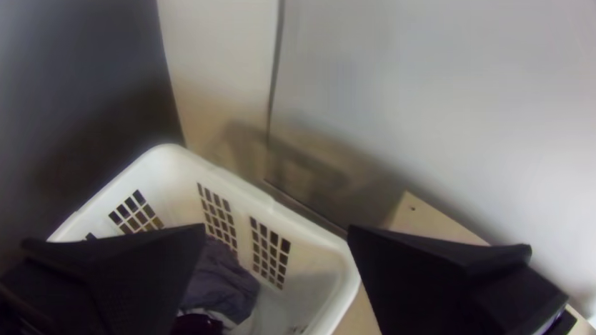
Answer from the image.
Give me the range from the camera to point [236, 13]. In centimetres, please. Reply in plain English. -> Point [236, 13] lies at roughly 51.3 centimetres from the camera.
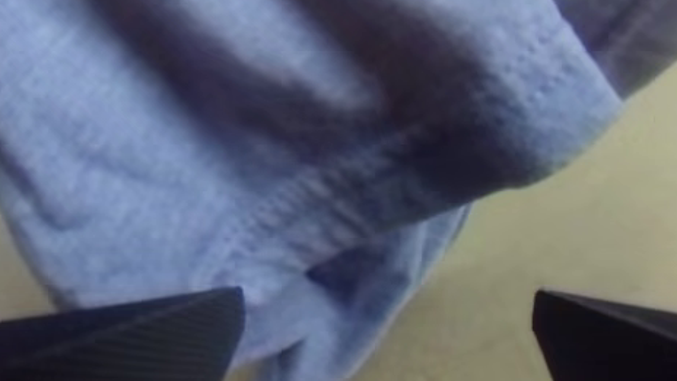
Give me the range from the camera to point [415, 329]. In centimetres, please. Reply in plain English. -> Point [415, 329] lies at roughly 21.4 centimetres from the camera.
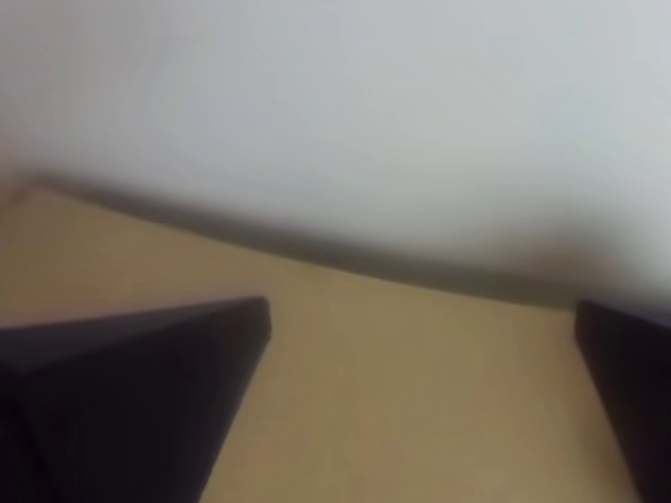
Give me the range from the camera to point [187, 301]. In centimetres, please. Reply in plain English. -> Point [187, 301] lies at roughly 58.1 centimetres from the camera.
